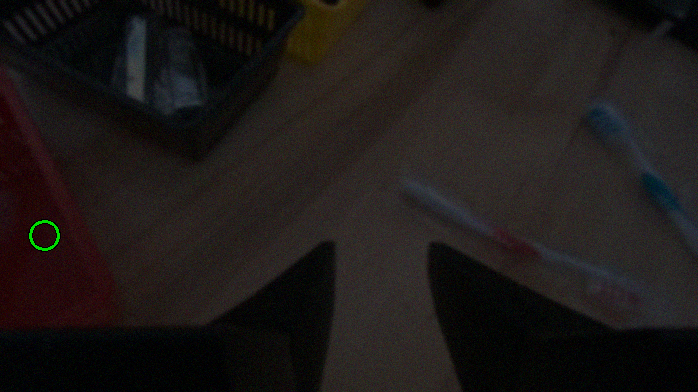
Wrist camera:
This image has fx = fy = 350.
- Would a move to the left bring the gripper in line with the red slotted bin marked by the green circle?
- Yes
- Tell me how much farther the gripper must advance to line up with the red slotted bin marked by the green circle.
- Roughly 55 millimeters ahead of the tips.
